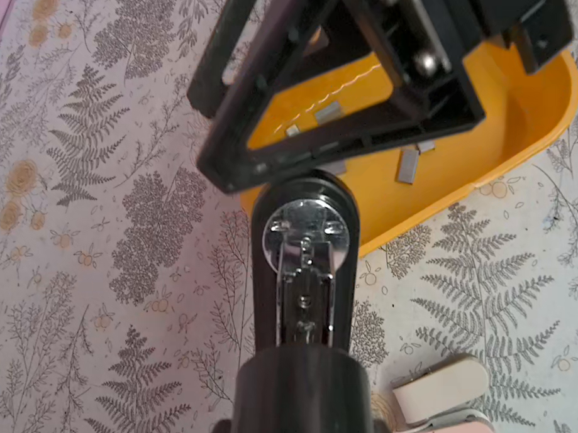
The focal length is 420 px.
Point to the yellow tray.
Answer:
(548,111)

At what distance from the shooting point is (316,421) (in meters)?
0.075

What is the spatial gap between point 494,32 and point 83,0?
0.552 metres

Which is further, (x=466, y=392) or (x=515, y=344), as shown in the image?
(x=515, y=344)

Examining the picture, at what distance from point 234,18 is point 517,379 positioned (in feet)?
0.957

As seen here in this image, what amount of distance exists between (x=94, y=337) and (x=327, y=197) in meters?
0.374

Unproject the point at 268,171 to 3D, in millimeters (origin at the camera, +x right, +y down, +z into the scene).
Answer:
(-6, -13, 129)

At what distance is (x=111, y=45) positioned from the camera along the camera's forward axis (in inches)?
19.15

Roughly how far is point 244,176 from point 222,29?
0.066 meters

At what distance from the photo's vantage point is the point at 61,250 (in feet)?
1.434

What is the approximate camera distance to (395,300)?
33.4cm

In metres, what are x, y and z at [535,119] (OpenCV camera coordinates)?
(0.190, -0.070, 0.316)

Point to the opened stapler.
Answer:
(302,274)

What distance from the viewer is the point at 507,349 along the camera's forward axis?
0.999 ft

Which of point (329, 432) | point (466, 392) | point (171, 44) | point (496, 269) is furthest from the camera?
point (171, 44)

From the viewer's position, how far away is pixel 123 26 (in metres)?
0.488

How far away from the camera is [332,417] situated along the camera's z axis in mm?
76

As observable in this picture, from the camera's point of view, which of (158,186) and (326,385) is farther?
(158,186)

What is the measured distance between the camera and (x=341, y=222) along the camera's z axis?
10.0cm
